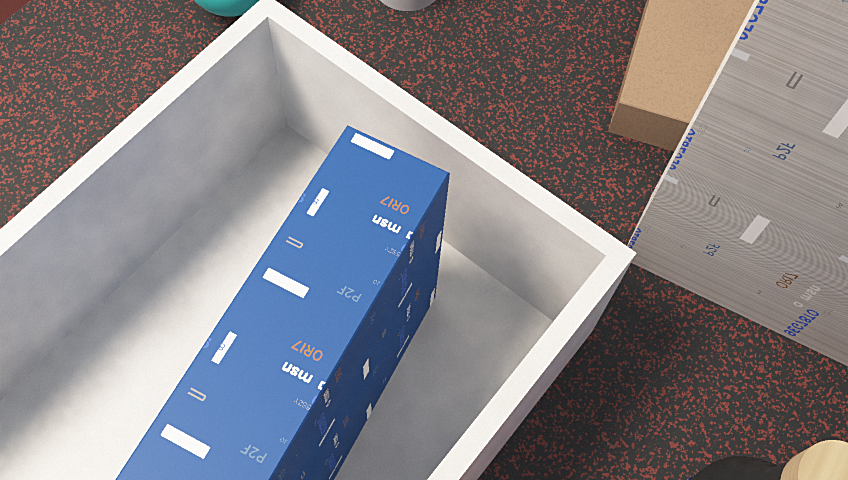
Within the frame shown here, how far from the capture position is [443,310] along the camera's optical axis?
1.980 feet

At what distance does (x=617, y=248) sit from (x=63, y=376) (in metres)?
0.338

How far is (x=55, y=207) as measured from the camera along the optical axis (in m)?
0.497

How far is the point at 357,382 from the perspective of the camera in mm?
483

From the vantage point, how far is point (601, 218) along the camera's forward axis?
0.639m

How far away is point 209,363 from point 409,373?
192 millimetres

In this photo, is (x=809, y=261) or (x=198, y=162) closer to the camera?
(x=809, y=261)

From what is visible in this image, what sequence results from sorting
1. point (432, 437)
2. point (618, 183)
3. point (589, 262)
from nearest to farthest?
point (589, 262), point (432, 437), point (618, 183)

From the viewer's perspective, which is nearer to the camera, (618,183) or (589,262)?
(589,262)

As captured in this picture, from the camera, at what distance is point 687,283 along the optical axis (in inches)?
24.06

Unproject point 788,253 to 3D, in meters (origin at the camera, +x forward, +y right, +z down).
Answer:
(0.530, 0.202, 0.007)

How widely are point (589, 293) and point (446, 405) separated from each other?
5.40 inches

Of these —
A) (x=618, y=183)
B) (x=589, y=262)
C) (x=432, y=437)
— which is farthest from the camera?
(x=618, y=183)

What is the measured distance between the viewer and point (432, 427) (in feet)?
1.875

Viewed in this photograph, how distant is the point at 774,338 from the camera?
606 millimetres

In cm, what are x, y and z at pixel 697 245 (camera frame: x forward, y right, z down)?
(56.8, 16.3, 0.3)

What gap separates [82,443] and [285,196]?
0.198 meters

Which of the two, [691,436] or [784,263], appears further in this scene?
[691,436]

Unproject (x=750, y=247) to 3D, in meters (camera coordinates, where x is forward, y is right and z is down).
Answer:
(0.543, 0.186, 0.004)

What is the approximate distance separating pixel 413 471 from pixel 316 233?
0.186 metres

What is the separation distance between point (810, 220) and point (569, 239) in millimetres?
124

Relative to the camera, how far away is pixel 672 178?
52.5cm

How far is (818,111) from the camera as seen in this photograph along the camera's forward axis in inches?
16.86
